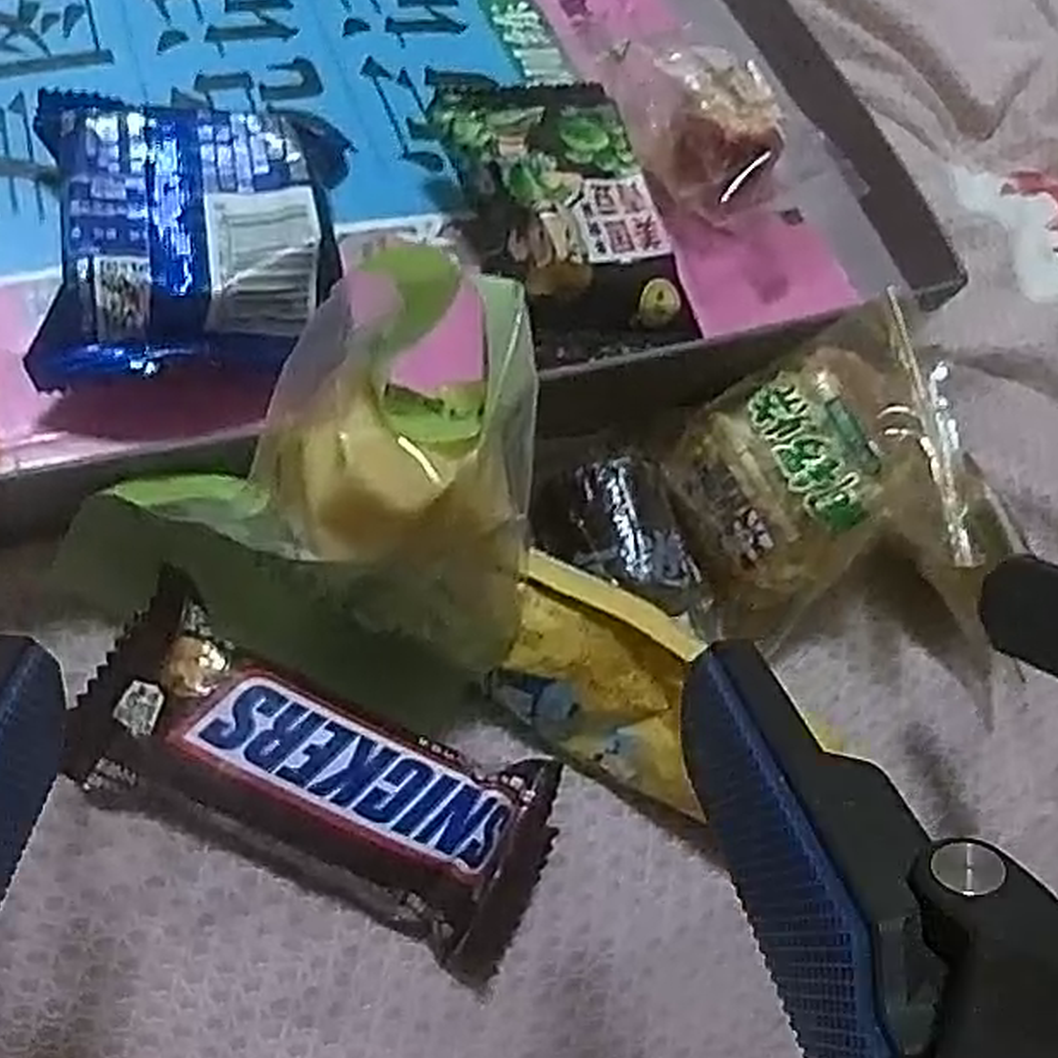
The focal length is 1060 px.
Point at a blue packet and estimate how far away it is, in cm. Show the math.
Position in the image: (198, 243)
Edge pixels: (60, 241), (336, 253)
Span in the image = sqrt((336 - 60)**2 + (253 - 241)**2) = 276 px
Real span ~ 5.2 cm
Depth = focal length * real span / span in the image = 1060 * 5.2 / 276 = 20.0 cm
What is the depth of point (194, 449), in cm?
16.9
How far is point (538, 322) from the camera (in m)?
0.217
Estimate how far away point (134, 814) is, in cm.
16.4
